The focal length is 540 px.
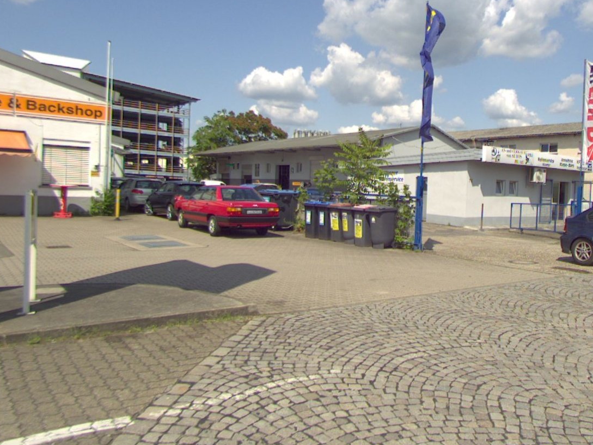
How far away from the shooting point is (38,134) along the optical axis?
20340 millimetres

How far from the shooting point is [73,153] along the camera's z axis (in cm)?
2105

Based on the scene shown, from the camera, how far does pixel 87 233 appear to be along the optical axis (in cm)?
1600

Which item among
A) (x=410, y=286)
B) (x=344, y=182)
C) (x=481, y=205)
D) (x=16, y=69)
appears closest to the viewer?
(x=410, y=286)

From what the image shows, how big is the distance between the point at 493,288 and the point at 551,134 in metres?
46.2

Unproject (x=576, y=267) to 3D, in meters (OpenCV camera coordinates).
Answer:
(5.70, 0.91, 10.39)

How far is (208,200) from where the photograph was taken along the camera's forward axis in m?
16.3

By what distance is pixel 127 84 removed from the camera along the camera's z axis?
77.4 meters

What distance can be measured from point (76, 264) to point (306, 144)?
40.5 meters

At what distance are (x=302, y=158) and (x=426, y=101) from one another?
43310 millimetres

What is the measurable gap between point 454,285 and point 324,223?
25.8 feet

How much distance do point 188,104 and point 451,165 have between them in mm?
64923

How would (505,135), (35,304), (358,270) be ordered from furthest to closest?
1. (505,135)
2. (358,270)
3. (35,304)

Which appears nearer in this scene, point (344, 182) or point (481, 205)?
point (344, 182)

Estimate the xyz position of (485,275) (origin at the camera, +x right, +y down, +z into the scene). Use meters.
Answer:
(3.36, 0.93, 9.30)

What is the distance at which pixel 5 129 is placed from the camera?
1978 cm

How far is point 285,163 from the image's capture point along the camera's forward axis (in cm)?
5804

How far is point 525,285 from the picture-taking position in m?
8.28

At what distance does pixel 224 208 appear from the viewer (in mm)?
15255

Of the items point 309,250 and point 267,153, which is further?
point 267,153

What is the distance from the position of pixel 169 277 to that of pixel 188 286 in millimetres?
988

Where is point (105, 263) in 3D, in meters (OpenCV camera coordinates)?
(-3.40, 0.71, 10.40)
